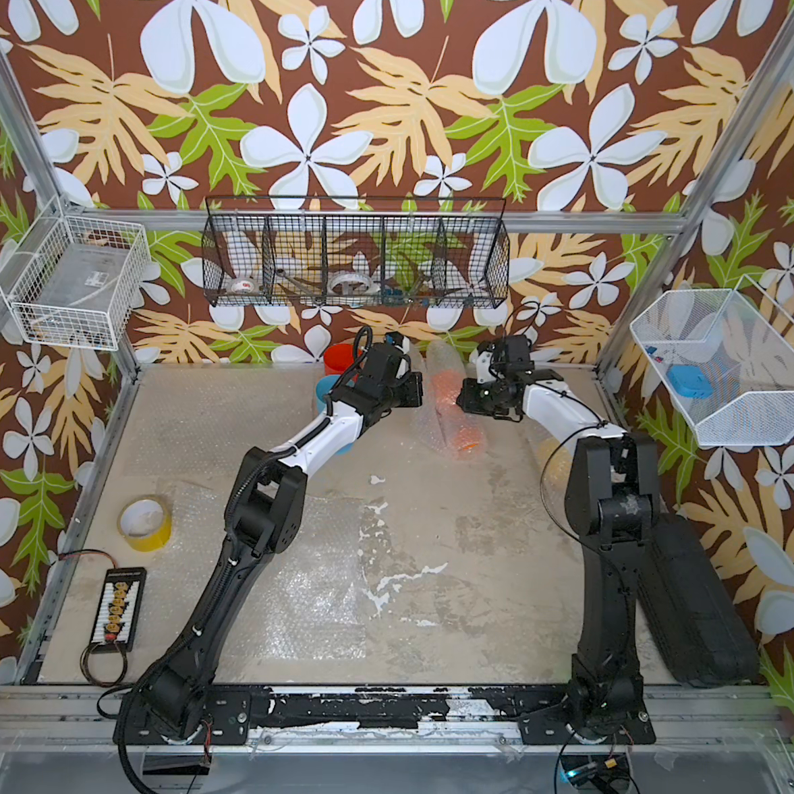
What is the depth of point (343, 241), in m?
0.962
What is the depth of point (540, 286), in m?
1.092
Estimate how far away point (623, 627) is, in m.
0.643
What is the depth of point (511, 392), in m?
0.808
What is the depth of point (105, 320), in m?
0.783
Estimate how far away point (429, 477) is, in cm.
103.1
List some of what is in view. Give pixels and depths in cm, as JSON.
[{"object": "white tape roll in basket", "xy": [349, 276], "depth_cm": 100.0}, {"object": "black wire basket", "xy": [290, 251], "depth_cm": 101.9}, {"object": "blue object in basket", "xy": [691, 381], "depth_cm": 83.4}, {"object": "white wire basket", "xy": [77, 280], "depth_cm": 87.5}]
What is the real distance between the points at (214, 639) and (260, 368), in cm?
72.5
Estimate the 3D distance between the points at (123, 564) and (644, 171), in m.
1.192
